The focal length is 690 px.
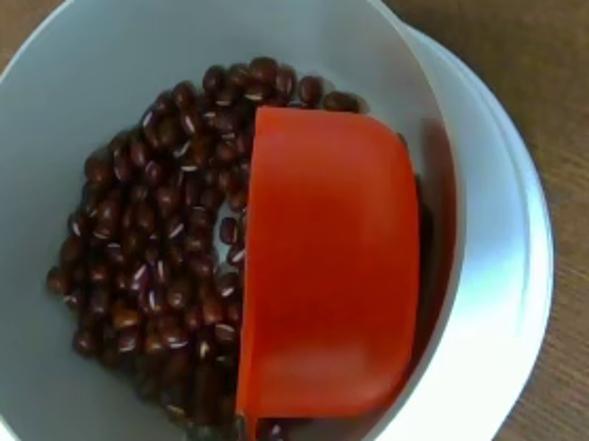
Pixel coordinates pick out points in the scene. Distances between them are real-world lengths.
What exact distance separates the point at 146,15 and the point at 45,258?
0.232ft

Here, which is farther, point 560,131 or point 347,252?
point 560,131

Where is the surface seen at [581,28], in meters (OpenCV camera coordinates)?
(0.082, -0.055, 0.201)

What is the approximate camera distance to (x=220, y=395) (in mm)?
168

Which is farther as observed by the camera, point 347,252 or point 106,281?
point 106,281

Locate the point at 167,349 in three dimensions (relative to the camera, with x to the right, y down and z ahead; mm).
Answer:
(-33, 33, 175)

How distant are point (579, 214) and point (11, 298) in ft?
0.508

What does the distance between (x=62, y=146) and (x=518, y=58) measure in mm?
134

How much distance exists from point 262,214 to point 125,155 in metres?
0.089

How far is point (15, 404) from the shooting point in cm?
16.0

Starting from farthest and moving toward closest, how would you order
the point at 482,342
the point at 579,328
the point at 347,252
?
1. the point at 579,328
2. the point at 482,342
3. the point at 347,252

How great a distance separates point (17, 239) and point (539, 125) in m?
0.149

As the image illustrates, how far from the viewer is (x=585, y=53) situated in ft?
0.656

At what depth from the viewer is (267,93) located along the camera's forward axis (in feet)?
0.579

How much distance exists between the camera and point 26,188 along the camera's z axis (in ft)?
0.580

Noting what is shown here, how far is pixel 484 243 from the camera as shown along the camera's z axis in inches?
6.15

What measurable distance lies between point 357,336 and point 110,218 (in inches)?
3.80

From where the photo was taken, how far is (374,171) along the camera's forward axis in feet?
0.377

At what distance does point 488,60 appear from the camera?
0.685 ft

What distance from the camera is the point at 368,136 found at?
0.119 metres

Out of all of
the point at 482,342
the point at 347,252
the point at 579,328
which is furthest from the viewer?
the point at 579,328

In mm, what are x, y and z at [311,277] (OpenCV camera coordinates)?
(2, 9, 109)

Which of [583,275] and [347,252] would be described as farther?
[583,275]
